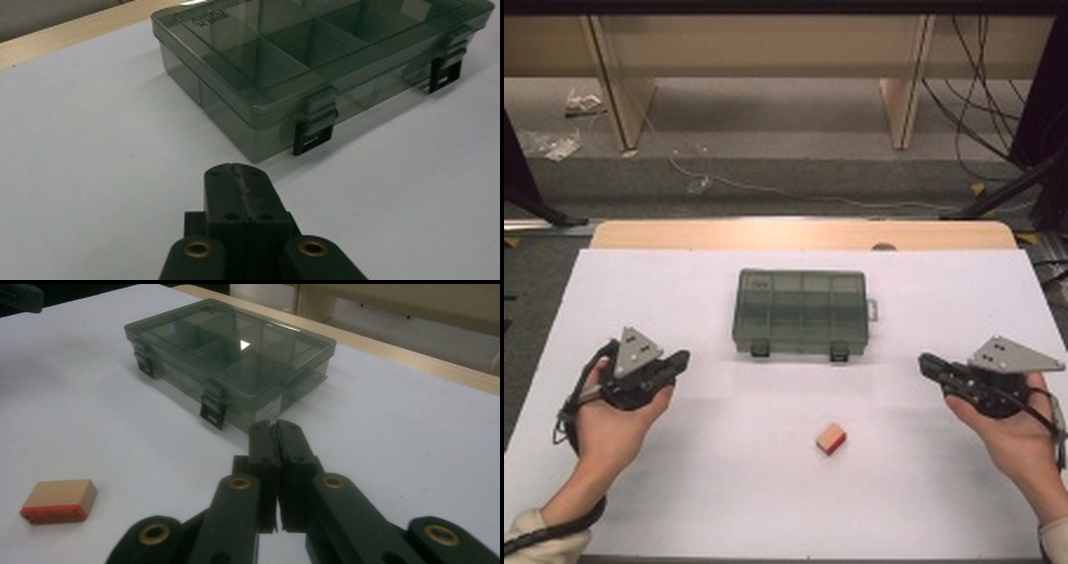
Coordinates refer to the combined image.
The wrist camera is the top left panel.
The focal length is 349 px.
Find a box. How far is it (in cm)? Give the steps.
Location: (323, 50)
Edges: (188, 94), (492, 3)
Apparent size = sqrt((492 - 188)**2 + (94 - 3)**2) = 317 px
True size ~ 21.8 cm
Distance from the camera = focal length * true size / apparent size = 349 * 21.8 / 317 = 24.0 cm
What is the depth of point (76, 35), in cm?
37.7
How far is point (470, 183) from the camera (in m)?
0.20
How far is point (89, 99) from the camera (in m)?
0.27
